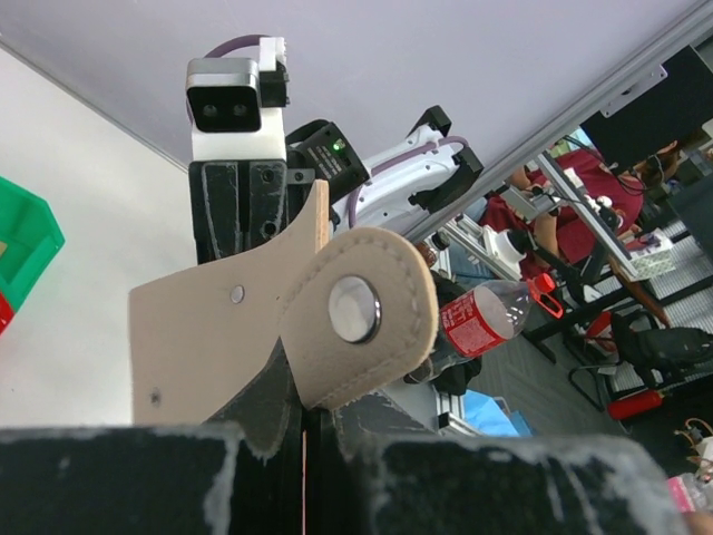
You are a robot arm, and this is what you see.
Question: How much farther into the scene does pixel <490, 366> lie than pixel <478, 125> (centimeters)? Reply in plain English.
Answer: 211.3 cm behind.

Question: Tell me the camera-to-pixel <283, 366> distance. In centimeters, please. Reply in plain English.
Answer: Around 10.2 cm.

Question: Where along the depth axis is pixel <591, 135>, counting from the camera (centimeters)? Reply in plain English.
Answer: 96.7 cm.

